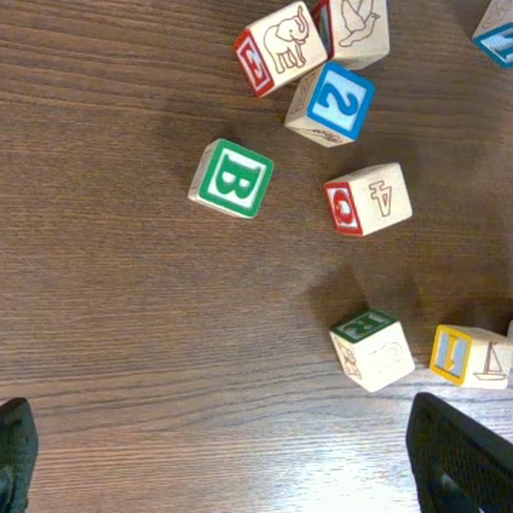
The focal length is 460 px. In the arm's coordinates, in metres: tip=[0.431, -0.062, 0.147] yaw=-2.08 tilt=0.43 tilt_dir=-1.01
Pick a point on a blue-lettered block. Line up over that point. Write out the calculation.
Blue-lettered block: pixel (332, 99)
Where the gripper would land: (159, 298)
Gap right in the picture ~ 0.081 m
Gap up in the picture ~ 0.100 m
Picture right, in the arm's axes = (cos(yaw), sin(yaw)) = (cos(-2.08), sin(-2.08)) = (-0.487, -0.873)
Picture up, in the arm's axes = (-sin(yaw), cos(yaw)) = (0.873, -0.487)
Move = gap right * picture right + gap up * picture up = 0.081 * (-0.487, -0.873) + 0.100 * (0.873, -0.487) = (0.048, -0.119) m
New position = tip + move = (0.431, -0.062) + (0.048, -0.119) = (0.479, -0.181) m
Length of the move = sqrt(0.048**2 + (-0.119)**2) = 0.128 m
Lined up to begin with (within 0.02 m)? 0.128 >= 0.02, so no
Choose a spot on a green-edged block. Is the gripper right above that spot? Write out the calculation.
Green-edged block: pixel (358, 328)
Where the gripper would land: (159, 298)
Gap right in the picture ~ 0.110 m
Gap up in the picture ~ -0.019 m
Picture right, in the arm's axes = (cos(yaw), sin(yaw)) = (cos(-2.08), sin(-2.08)) = (-0.487, -0.873)
Picture up, in the arm's axes = (-sin(yaw), cos(yaw)) = (0.873, -0.487)
Move = gap right * picture right + gap up * picture up = 0.110 * (-0.487, -0.873) + (-0.019) * (0.873, -0.487) = (-0.070, -0.087) m
New position = tip + move = (0.431, -0.062) + (-0.070, -0.087) = (0.361, -0.149) m
Length of the move = sqrt((-0.070)**2 + (-0.087)**2) = 0.112 m
Lined up (within 0.02 m)? 0.112 >= 0.02, so no
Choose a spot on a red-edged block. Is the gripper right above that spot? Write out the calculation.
Red-edged block: pixel (257, 71)
Where the gripper would land: (159, 298)
Gap right in the picture ~ 0.047 m
Gap up in the picture ~ 0.115 m
Picture right, in the arm's axes = (cos(yaw), sin(yaw)) = (cos(-2.08), sin(-2.08)) = (-0.487, -0.873)
Picture up, in the arm's axes = (-sin(yaw), cos(yaw)) = (0.873, -0.487)
Move = gap right * picture right + gap up * picture up = 0.047 * (-0.487, -0.873) + 0.115 * (0.873, -0.487) = (0.078, -0.097) m
New position = tip + move = (0.431, -0.062) + (0.078, -0.097) = (0.509, -0.159) m
Length of the move = sqrt(0.078**2 + (-0.097)**2) = 0.124 m
Lined up (within 0.02 m)? 0.124 >= 0.02, so no
